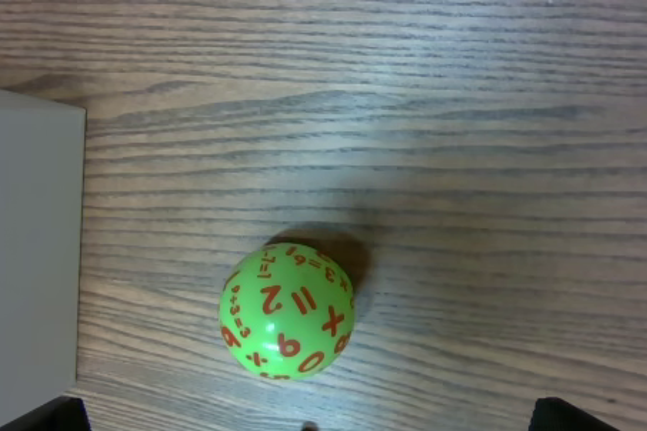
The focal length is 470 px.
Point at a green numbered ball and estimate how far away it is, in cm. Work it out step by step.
Position in the image: (287, 318)
Edge pixels: (287, 243), (287, 378)
Size in the image = 378 - 243 = 135 px
True size ~ 6.1 cm
Distance from the camera = focal length * true size / size in the image = 470 * 6.1 / 135 = 21.2 cm
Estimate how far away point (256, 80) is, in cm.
23.1
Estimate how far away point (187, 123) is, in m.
0.245
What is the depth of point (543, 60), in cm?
20.1
